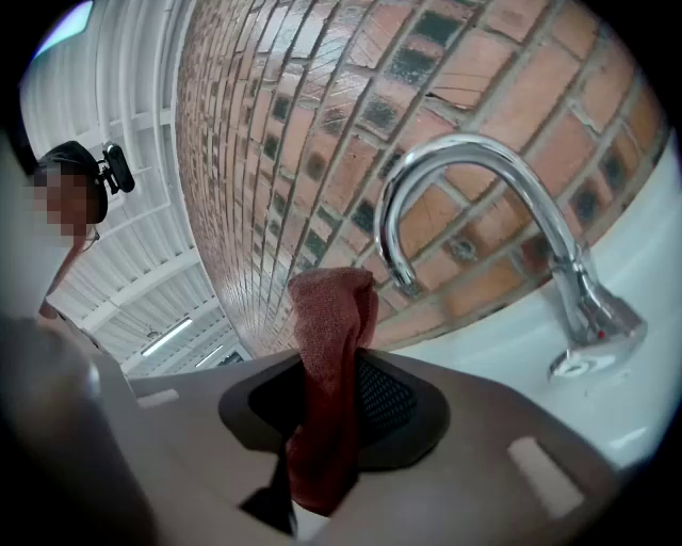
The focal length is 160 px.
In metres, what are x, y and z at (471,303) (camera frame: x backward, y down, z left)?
(-0.194, 0.048, -0.191)

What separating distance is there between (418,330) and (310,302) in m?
0.262

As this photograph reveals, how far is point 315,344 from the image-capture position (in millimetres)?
87

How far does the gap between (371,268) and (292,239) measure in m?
0.194

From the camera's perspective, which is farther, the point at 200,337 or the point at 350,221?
the point at 200,337

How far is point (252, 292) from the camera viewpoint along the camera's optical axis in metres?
0.776

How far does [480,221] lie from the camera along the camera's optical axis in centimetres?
14.6

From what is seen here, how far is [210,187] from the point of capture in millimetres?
513

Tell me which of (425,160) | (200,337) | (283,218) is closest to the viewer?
(425,160)

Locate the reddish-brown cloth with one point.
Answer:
(331, 373)

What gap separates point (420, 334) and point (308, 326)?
271 millimetres

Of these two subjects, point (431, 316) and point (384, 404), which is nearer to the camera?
point (384, 404)

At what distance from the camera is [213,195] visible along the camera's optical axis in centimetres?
52.9

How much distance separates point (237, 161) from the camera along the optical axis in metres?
0.337

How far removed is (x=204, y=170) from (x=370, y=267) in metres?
0.774

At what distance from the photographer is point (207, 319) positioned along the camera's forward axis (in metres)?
3.295

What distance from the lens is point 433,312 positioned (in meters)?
0.241

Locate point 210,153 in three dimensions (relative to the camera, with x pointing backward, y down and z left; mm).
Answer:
(-399, -416, 459)

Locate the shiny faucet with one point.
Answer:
(517, 174)
